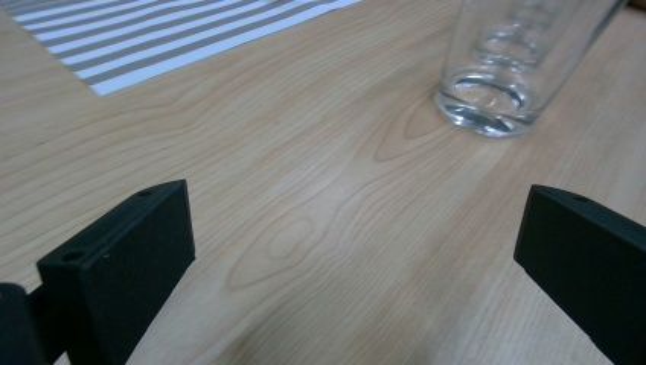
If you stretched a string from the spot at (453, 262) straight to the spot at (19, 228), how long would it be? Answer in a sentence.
The vector from the spot at (453, 262) to the spot at (19, 228) has a length of 18.5 cm.
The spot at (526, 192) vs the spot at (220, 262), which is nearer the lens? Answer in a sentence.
Between the spot at (526, 192) and the spot at (220, 262), the one closer to the camera is the spot at (220, 262).
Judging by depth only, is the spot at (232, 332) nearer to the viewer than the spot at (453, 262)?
yes
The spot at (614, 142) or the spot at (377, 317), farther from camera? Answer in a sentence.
Checking the spot at (614, 142) against the spot at (377, 317), the farther from the camera turns out to be the spot at (614, 142).
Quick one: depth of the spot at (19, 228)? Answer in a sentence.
Measured from the camera, the spot at (19, 228) is 13.9 cm away.
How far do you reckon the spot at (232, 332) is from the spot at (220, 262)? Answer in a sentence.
distance from the spot at (232, 332) to the spot at (220, 262) is roughly 2.9 cm
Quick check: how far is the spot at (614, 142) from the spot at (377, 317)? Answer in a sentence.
The 3D distance between the spot at (614, 142) and the spot at (377, 317) comes to 19.7 cm.
